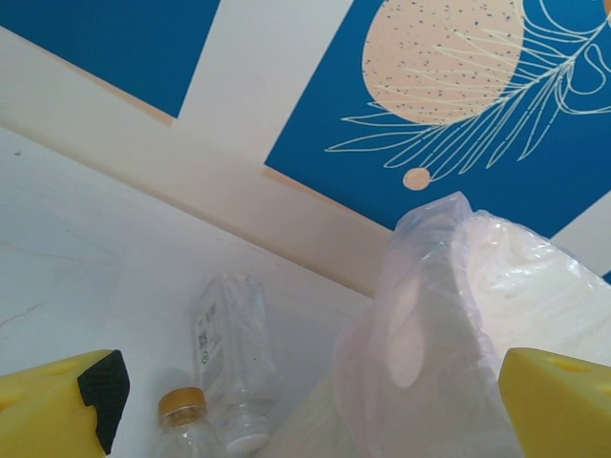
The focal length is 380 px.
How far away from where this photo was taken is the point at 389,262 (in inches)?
8.51

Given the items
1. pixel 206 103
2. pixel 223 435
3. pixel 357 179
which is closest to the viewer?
pixel 223 435

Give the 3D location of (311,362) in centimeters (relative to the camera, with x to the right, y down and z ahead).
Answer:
(0.7, 16.9, 47.5)

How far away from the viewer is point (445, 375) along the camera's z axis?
0.500ft

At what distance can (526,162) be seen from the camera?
18.98 inches

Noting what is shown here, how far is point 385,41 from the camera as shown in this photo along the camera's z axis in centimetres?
41.2

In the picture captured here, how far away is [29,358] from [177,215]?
10.21 inches

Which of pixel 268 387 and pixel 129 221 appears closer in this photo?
pixel 268 387

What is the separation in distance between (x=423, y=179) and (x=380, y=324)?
35.0 cm

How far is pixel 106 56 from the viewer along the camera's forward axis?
1.444ft

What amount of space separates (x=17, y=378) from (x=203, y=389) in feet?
1.028

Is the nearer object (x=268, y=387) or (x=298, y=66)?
(x=268, y=387)

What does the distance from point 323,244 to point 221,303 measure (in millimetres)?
238

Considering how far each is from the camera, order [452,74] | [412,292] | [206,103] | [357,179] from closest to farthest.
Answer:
[412,292] < [452,74] < [206,103] < [357,179]

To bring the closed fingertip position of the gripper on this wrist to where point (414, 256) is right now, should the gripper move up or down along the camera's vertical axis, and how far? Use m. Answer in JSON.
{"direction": "up", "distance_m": 0.020}

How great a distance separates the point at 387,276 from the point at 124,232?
377mm

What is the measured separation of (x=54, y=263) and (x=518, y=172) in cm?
56.7

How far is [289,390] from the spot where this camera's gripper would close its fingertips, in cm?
37.0

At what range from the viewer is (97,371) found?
0.083 metres

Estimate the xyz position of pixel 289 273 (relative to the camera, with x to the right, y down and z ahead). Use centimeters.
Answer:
(-2.5, 6.8, 57.4)

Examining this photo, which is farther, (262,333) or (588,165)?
(588,165)

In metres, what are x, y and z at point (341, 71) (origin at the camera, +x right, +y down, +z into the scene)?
(0.041, -0.182, 0.433)

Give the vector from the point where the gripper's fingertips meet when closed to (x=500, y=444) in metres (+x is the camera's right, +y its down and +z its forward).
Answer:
(0.065, 0.039, 0.033)

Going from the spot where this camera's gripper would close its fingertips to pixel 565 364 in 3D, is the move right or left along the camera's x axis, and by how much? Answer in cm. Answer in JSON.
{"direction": "right", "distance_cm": 5.4}

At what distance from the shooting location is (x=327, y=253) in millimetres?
591

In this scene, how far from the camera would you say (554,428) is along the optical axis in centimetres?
7.5

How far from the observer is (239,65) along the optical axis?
1.433 feet
